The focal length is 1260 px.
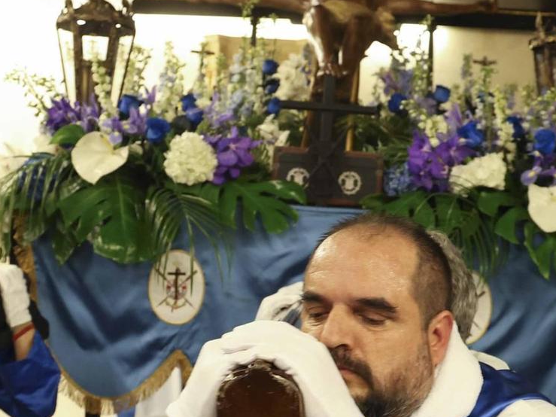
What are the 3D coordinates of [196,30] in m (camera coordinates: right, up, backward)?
(-1.00, 2.19, -15.60)

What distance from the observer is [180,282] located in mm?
4086

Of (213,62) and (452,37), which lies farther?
(452,37)

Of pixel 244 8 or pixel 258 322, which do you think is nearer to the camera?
pixel 258 322

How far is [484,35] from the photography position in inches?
607

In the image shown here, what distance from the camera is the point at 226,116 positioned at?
408 cm

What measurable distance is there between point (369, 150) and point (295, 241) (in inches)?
18.1

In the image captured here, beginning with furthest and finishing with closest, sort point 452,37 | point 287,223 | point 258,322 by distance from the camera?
point 452,37 > point 287,223 > point 258,322

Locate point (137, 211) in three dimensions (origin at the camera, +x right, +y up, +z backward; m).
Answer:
(-0.45, -0.01, -4.01)

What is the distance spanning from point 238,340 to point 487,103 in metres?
2.56

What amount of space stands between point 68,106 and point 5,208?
1.31ft

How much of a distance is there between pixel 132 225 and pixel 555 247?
1.31m

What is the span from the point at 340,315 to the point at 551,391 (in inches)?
86.4

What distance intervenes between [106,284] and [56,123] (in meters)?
0.55

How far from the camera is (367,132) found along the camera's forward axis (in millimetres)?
4434

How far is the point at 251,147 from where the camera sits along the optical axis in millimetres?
4069

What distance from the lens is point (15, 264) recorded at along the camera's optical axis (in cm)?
414

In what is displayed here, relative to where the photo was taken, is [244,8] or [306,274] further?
[244,8]

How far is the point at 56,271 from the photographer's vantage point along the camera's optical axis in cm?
412

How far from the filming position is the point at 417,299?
6.62 feet

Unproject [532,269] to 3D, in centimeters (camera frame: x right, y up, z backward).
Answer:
(80, -19, -398)

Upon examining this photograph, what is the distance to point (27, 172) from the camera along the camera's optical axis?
4018mm

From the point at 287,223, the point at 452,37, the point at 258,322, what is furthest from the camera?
the point at 452,37
